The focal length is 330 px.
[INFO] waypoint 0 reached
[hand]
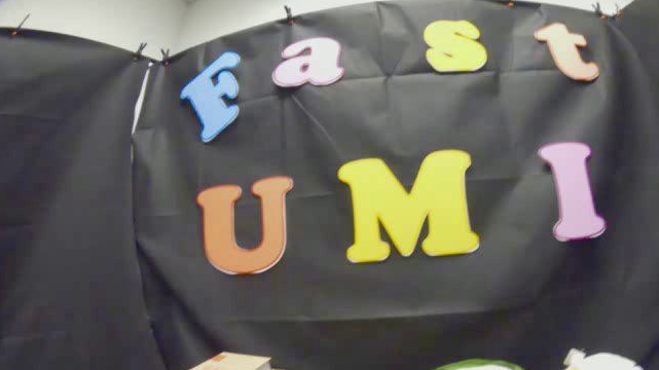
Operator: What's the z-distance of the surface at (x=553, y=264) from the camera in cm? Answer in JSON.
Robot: {"estimate_cm": 69.5}
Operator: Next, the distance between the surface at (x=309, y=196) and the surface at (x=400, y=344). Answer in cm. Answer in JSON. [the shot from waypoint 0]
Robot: {"estimate_cm": 53.5}
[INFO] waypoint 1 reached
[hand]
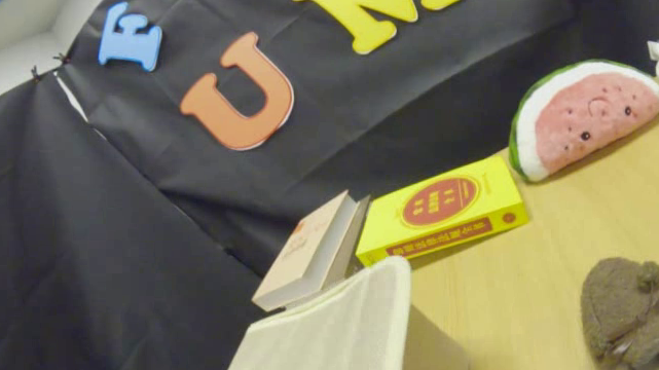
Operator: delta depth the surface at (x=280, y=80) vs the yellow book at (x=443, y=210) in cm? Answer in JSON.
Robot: {"estimate_cm": 33.1}
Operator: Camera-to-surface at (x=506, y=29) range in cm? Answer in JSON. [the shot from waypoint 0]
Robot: {"estimate_cm": 89.4}
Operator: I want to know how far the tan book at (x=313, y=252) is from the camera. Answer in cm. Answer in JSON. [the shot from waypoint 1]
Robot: {"estimate_cm": 55.6}
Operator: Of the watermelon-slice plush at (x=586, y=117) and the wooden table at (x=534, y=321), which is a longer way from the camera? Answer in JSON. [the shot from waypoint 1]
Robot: {"estimate": "watermelon-slice plush"}
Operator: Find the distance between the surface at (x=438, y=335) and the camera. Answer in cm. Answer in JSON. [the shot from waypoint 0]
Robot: {"estimate_cm": 74.4}
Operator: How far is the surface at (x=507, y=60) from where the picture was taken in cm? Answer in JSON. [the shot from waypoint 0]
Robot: {"estimate_cm": 86.5}
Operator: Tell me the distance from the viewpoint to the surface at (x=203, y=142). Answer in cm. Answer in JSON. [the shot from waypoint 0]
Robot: {"estimate_cm": 112.1}
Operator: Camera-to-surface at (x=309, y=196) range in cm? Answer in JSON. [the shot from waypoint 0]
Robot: {"estimate_cm": 94.8}
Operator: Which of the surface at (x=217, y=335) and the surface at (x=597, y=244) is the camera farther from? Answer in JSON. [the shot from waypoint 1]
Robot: {"estimate": "surface at (x=217, y=335)"}
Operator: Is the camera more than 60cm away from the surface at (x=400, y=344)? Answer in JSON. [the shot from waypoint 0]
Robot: {"estimate": true}
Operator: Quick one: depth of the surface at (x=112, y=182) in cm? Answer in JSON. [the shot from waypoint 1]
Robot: {"estimate_cm": 92.8}
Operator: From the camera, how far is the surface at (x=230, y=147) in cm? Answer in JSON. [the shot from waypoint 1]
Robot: {"estimate_cm": 92.7}
